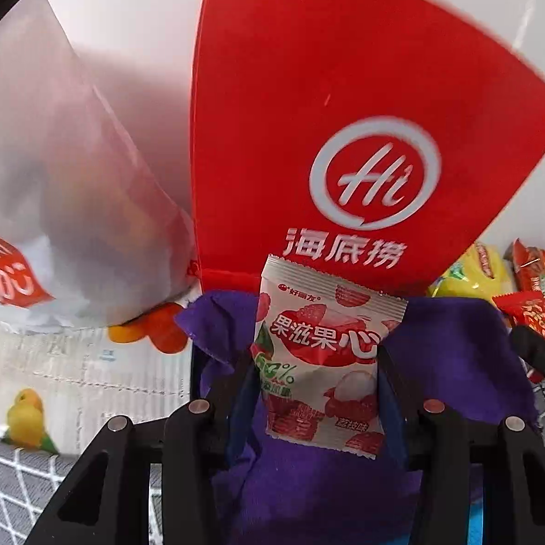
The red-and-white packet at pixel x=321, y=326 — how wide is it in reality?
A: 24 millimeters B: 47 millimeters
B: 47 millimeters
How far into the scene is the red paper bag at pixel x=365, y=131, counting from the camera?
A: 253 millimeters B: 76 millimeters C: 139 millimeters
C: 139 millimeters
